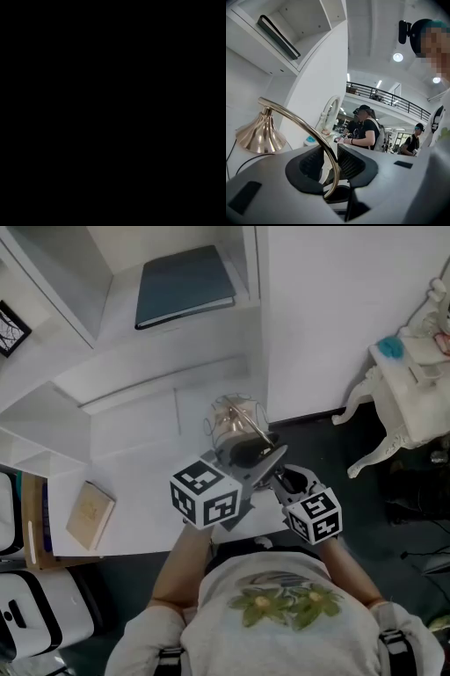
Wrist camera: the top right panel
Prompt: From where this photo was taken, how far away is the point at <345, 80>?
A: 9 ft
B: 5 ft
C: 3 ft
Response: B

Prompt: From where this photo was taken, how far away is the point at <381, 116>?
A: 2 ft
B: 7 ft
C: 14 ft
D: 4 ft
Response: C

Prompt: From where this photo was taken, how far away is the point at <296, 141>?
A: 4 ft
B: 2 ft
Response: B

